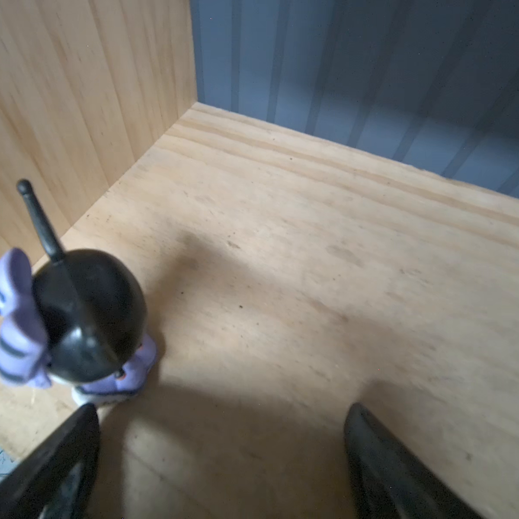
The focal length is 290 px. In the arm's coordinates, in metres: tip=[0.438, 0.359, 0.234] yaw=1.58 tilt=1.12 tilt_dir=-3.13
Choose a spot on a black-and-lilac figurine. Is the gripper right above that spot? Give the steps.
Black-and-lilac figurine: pixel (72, 337)
Where the gripper would land: (220, 421)
Offset right in the picture ≈ -0.036 m
Offset up in the picture ≈ 0.011 m
Picture right, in the arm's axes = (cos(yaw), sin(yaw)) = (cos(1.58), sin(1.58)) = (-0.009, 1.000)
Picture up, in the arm's axes = (-sin(yaw), cos(yaw)) = (-1.000, -0.009)
Move = offset right × picture right + offset up × picture up = -0.036 × (-0.009, 1.000) + 0.011 × (-1.000, -0.009) = (-0.011, -0.036) m
New position = tip + move = (0.438, 0.359) + (-0.011, -0.036) = (0.427, 0.323) m
Length of the move = √((-0.011)² + (-0.036)²) = 0.038 m
Lined up (within 0.02 m)? 0.038 ≥ 0.02, so no
